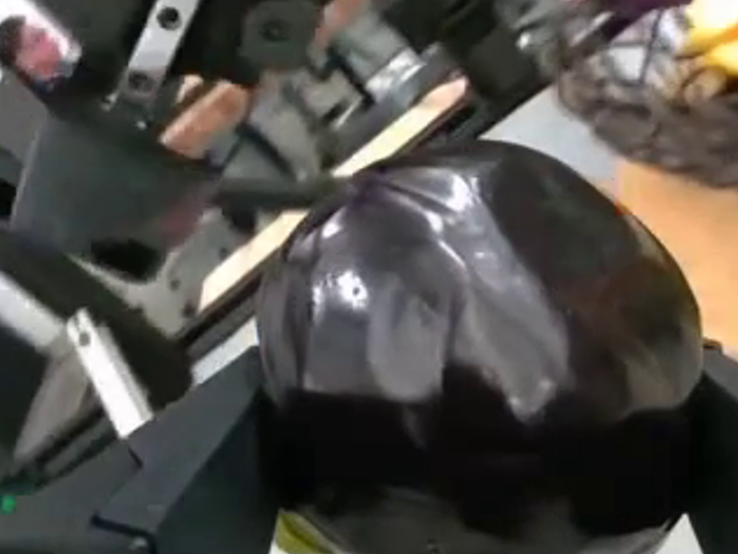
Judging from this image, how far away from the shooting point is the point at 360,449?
0.086 m

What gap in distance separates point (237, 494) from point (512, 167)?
1.96 inches

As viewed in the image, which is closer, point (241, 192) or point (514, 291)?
point (514, 291)

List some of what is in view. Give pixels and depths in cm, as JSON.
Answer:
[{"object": "dark eggplant", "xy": [475, 368], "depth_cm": 8.1}]

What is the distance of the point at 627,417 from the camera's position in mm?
82

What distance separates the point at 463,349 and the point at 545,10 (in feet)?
1.688

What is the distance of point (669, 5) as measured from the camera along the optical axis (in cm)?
37.1

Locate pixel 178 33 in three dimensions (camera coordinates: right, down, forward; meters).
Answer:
(-0.050, -0.065, 0.204)

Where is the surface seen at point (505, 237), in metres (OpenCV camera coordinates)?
(0.016, -0.005, 0.086)

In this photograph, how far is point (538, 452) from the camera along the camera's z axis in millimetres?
81

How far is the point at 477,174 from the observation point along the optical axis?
0.302 ft

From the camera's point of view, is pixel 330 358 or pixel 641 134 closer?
pixel 330 358

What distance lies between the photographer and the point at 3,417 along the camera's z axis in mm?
3536

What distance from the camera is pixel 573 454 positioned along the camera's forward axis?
0.081 m

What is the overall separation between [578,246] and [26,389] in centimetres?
399.1

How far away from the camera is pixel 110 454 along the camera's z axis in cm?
7.5

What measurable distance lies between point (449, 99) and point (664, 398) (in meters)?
0.565

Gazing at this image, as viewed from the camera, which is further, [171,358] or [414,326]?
[171,358]
